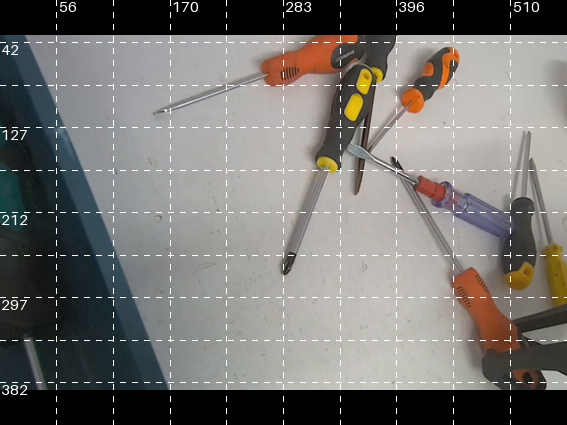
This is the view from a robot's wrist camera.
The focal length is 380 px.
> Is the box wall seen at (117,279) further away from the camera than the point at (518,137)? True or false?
false
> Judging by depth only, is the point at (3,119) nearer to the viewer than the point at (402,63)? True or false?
true
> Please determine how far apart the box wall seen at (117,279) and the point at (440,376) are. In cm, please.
~21.5 centimetres
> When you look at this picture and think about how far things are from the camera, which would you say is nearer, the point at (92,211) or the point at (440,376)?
the point at (92,211)
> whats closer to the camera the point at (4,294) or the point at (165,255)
the point at (4,294)
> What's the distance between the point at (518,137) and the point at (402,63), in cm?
~15.8 centimetres
